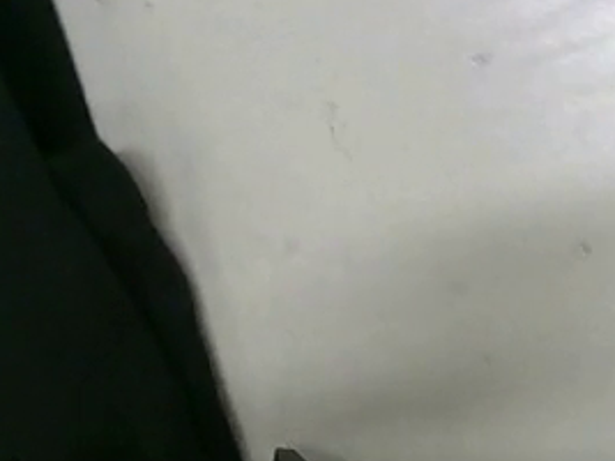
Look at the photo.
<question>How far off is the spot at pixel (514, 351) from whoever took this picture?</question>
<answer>about 132 millimeters</answer>
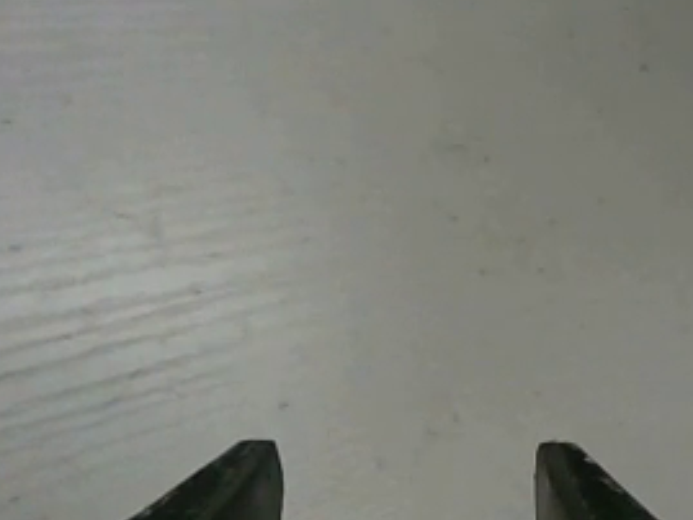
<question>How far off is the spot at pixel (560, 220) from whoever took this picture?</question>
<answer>about 271 millimeters</answer>
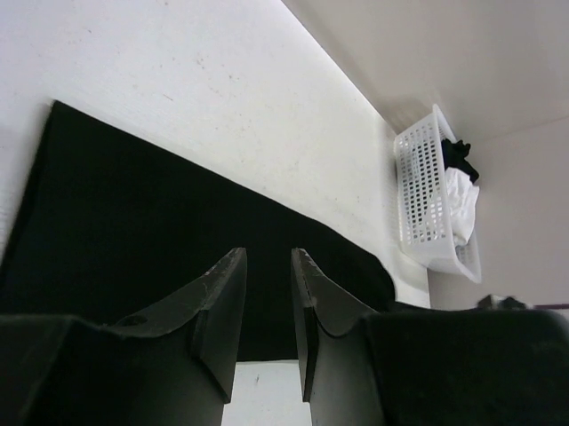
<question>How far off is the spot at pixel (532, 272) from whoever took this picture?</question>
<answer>about 724 millimeters</answer>
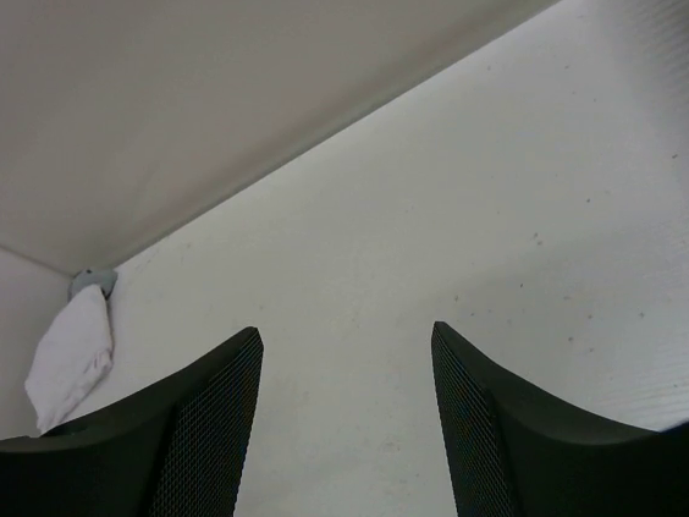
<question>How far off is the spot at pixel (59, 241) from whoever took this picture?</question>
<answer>about 811 millimeters</answer>
